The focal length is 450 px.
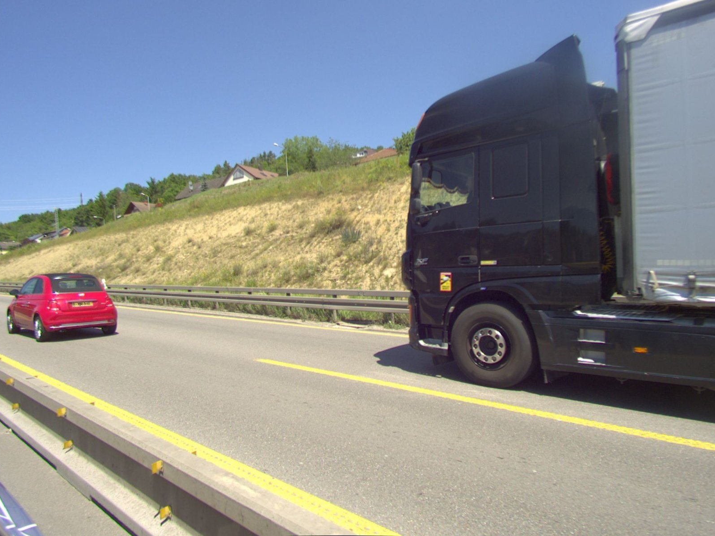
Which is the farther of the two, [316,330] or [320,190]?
[320,190]

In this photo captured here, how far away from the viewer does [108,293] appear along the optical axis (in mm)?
9176

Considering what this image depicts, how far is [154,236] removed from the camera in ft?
129

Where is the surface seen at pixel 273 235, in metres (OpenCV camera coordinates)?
(-5.03, -1.90, 26.33)

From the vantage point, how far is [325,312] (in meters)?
13.1

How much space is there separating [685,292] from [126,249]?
140 feet

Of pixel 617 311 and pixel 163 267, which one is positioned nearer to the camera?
pixel 617 311

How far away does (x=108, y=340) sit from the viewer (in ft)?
31.8

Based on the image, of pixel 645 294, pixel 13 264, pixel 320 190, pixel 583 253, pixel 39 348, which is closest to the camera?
pixel 645 294

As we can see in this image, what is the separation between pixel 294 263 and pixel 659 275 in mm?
17925

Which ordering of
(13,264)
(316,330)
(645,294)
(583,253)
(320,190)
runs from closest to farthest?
(645,294)
(583,253)
(316,330)
(320,190)
(13,264)

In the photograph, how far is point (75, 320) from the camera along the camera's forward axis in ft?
28.1

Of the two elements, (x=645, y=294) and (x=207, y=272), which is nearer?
(x=645, y=294)

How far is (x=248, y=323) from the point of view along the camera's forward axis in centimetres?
1280

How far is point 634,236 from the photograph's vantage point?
459cm

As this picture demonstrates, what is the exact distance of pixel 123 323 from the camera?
920cm

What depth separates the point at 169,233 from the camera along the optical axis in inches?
1502

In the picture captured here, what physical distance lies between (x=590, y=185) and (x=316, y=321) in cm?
899

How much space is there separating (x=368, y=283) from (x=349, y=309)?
17.8 ft

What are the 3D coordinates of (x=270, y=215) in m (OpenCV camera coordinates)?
(-6.10, -3.58, 30.91)

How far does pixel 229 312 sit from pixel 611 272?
13.0 meters

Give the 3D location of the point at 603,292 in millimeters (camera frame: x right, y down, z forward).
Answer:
(2570, 249, 4766)

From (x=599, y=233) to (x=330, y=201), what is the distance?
77.4 feet
